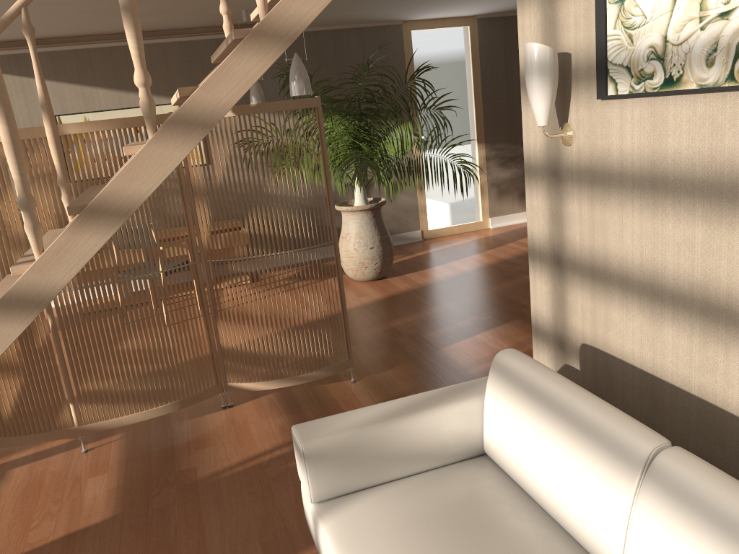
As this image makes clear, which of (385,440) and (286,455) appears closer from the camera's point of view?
(385,440)

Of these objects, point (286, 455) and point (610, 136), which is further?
point (286, 455)

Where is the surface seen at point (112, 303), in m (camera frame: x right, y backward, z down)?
(-1.29, -3.21, 0.13)

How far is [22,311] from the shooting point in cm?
207

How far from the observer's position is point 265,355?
173 inches

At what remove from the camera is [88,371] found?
3236 millimetres

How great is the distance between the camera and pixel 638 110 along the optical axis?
1894 millimetres

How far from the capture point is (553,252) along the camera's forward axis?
246 centimetres

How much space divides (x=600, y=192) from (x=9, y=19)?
2.48 metres

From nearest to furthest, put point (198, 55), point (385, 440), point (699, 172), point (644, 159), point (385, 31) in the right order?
point (699, 172)
point (644, 159)
point (385, 440)
point (198, 55)
point (385, 31)

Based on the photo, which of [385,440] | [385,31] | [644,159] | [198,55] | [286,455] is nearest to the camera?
[644,159]

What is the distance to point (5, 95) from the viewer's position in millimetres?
1947

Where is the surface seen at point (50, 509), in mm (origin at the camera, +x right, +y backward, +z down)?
(-1413, -2838, 1032)

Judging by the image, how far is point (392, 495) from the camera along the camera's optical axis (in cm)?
199

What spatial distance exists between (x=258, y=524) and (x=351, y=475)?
2.48ft

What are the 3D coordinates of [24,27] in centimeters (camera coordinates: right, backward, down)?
(-146, -271, -106)

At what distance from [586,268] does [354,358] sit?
2.15 m

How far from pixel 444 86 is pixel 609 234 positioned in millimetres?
5418

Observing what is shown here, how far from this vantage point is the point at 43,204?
3.01 meters

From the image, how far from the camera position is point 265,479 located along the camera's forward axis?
2.88m

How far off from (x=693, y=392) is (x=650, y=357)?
0.18 meters

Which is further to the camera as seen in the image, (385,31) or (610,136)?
(385,31)

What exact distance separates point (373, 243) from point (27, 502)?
11.5ft
